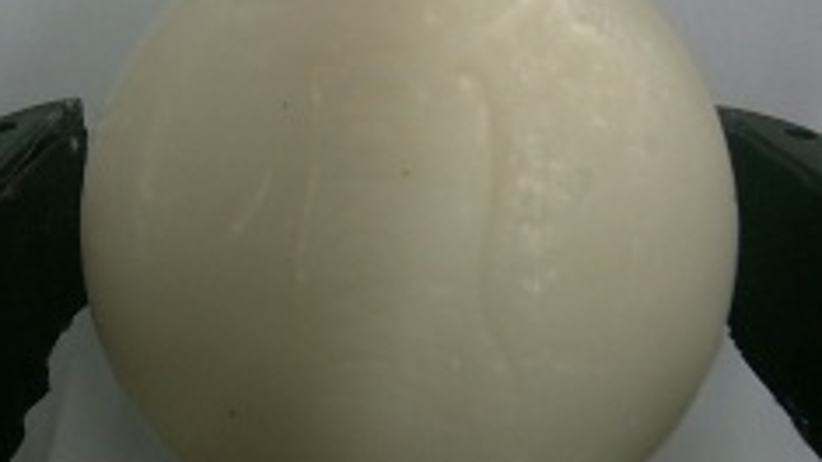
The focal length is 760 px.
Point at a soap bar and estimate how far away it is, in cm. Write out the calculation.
Position in the image: (407, 201)
Edges: (85, 220), (732, 220)
Span in pixels = 732 - 85 = 647 px
Actual span ~ 5.5 cm
Depth = focal length * actual span / span in pixels = 760 * 5.5 / 647 = 6.5 cm
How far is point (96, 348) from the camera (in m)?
0.11
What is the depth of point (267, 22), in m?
0.07
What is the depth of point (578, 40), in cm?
6.8
